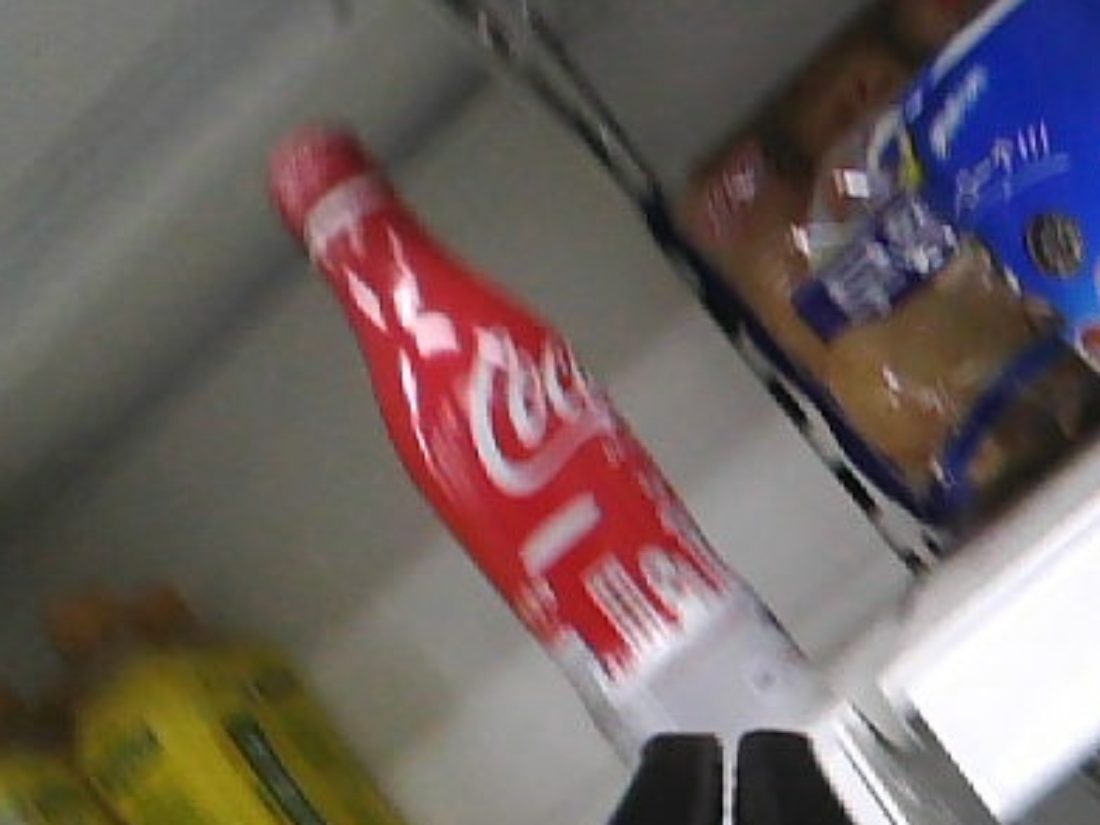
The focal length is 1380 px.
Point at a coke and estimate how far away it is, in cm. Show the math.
Pixel: (521, 502)
Edge pixels: (431, 508), (597, 386)
Span in the image = sqrt((597 - 431)**2 + (508 - 386)**2) = 206 px
Physical span ~ 5.2 cm
Distance from the camera = focal length * physical span / span in the image = 1380 * 5.2 / 206 = 34.8 cm
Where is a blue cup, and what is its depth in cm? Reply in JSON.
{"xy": [1098, 136], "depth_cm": 35.7}
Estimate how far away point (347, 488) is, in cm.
67.7
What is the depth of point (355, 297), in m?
0.353
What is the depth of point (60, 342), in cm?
60.5
